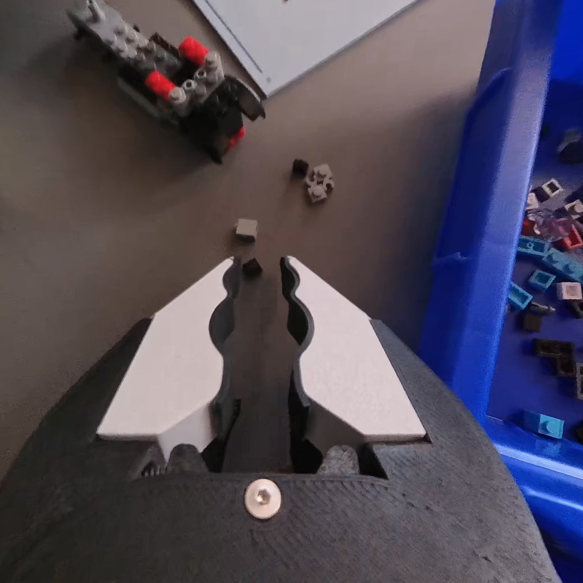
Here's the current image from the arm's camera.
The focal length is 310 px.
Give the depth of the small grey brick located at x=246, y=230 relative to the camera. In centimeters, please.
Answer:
From the lens, the small grey brick located at x=246, y=230 is about 15.5 centimeters away.
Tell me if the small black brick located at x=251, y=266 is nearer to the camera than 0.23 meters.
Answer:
yep
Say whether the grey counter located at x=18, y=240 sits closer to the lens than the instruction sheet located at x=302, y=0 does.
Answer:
yep
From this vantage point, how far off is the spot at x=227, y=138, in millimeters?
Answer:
From where the picture was taken, the spot at x=227, y=138 is about 150 millimeters away.
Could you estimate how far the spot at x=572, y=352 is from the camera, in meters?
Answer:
From the viewpoint of this photo, the spot at x=572, y=352 is 0.151 meters away.
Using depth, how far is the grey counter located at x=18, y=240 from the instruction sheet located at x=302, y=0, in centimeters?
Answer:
Measured point to point, the grey counter located at x=18, y=240 and the instruction sheet located at x=302, y=0 are 21.5 centimeters apart.
